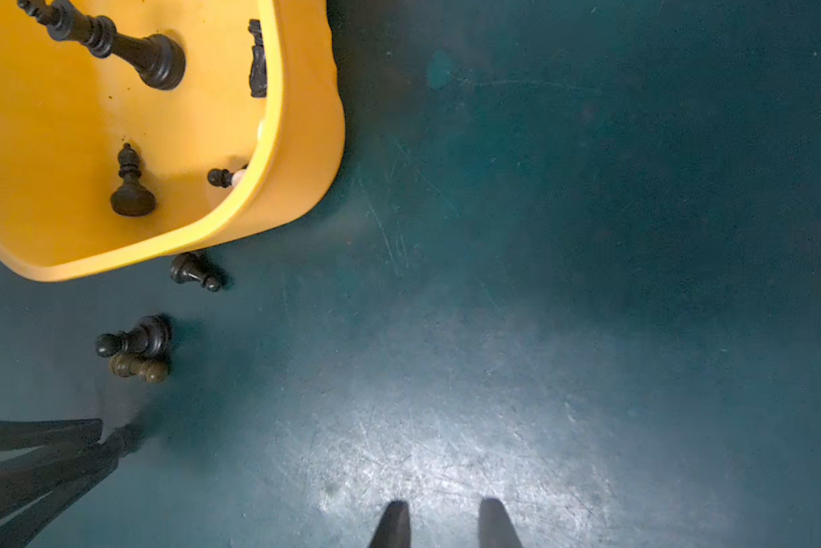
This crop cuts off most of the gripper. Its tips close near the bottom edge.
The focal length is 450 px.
| the shallow yellow plastic storage box at (50, 106) horizontal side vs hand | Left. |
| the shallow yellow plastic storage box at (50, 106) camera distance | 22.9 cm. |
| Gripper-view vertical move to the shallow yellow plastic storage box at (50, 106) | Up. |
